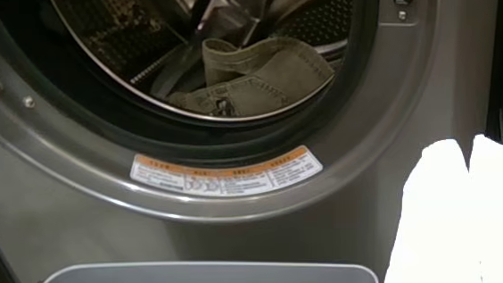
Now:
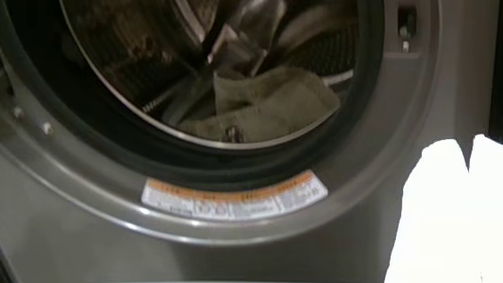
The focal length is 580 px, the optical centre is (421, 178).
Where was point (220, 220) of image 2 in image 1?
[212, 197]
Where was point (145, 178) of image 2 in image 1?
[133, 154]
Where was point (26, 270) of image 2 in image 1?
[14, 247]
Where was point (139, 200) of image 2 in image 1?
[128, 176]
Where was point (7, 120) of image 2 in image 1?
out of view
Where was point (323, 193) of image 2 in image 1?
[317, 168]
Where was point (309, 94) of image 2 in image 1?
[302, 64]
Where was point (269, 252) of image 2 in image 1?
[263, 228]
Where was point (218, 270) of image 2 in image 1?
[211, 247]
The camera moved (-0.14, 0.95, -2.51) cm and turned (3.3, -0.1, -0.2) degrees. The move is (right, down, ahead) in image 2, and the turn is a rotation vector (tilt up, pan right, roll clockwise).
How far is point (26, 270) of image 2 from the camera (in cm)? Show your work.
Match in image 1: (14, 247)
Lens distortion: too large to triangulate
Depth ≈ 81.9 cm
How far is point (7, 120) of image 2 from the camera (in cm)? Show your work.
Match in image 1: out of view, so can't triangulate
Depth ≈ 71.2 cm
